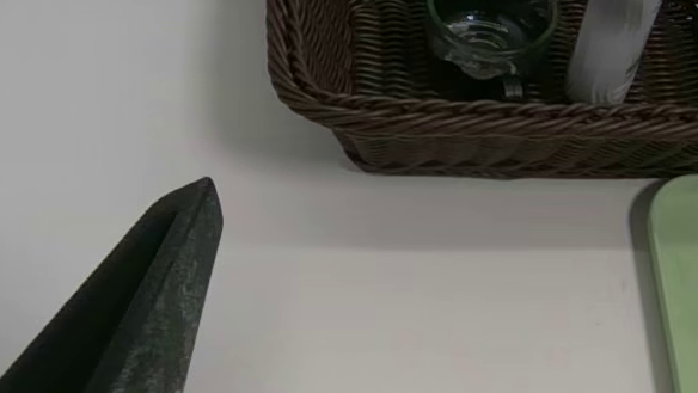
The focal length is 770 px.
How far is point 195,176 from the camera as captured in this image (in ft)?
1.491

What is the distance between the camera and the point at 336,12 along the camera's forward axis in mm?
472

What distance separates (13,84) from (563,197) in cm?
33.6

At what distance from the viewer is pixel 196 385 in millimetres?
386

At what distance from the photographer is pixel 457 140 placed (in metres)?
0.390

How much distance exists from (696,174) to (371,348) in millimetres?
214

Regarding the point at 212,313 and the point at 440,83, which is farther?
the point at 440,83

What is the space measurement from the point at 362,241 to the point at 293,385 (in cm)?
8.8

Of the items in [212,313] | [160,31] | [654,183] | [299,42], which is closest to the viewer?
[299,42]

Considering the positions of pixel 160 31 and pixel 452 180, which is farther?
pixel 160 31

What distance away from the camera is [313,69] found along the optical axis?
402 millimetres

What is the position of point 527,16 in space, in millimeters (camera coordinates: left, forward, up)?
(-108, 460, 109)

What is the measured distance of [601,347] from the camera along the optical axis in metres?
0.388

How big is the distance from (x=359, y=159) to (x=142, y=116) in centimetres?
13.6

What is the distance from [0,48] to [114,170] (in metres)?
0.123

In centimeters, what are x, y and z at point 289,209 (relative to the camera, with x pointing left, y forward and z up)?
(3.1, 44.1, -0.8)

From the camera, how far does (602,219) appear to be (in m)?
0.431

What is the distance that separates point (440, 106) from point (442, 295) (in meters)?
0.109

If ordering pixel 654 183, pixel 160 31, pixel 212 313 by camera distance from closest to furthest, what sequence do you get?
pixel 212 313, pixel 654 183, pixel 160 31

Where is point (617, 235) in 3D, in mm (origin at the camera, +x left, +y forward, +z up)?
(-153, 424, -22)

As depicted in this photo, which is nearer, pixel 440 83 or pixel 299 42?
pixel 299 42

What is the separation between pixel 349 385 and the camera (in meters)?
0.383

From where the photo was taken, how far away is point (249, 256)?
1.394 ft
